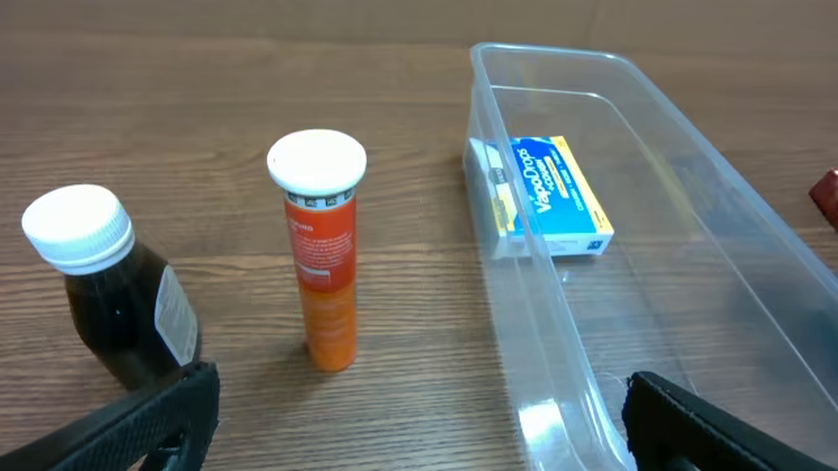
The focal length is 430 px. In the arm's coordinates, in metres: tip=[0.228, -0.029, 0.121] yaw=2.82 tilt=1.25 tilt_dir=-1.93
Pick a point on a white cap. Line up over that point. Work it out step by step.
White cap: pixel (76, 221)
Where the gripper would land: below the image
Offset right in the image ≈ -0.120 m
Offset up in the image ≈ 0.065 m
Image right, in the arm's axes = (cos(yaw), sin(yaw)) = (cos(2.82), sin(2.82)) = (-0.949, 0.316)
Image up, in the arm's axes = (-sin(yaw), cos(yaw)) = (-0.316, -0.949)
Move = offset right × image right + offset up × image up = -0.120 × (-0.949, 0.316) + 0.065 × (-0.316, -0.949) = (0.093, -0.100) m
New position = tip + move = (0.228, -0.029) + (0.093, -0.100) = (0.321, -0.129) m
Distance to move = √(0.093² + (-0.100)²) = 0.137 m
Lined up already (within 0.02 m)? 0.137 ≥ 0.02, so no
